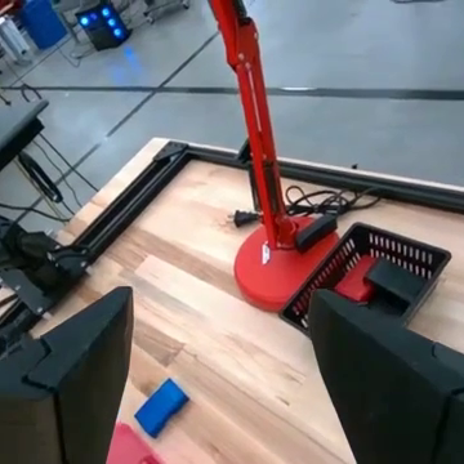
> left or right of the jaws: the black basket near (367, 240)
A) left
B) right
B
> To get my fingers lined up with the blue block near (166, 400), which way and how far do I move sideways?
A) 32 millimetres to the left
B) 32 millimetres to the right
A
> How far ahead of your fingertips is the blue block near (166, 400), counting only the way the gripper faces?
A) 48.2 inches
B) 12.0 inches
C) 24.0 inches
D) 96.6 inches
B
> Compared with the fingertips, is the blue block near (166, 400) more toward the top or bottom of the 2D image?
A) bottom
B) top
A
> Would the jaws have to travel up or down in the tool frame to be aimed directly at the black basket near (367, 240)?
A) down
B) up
A
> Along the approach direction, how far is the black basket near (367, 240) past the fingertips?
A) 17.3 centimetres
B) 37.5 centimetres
B
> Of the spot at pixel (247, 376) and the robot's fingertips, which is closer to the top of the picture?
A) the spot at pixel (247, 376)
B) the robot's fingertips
B
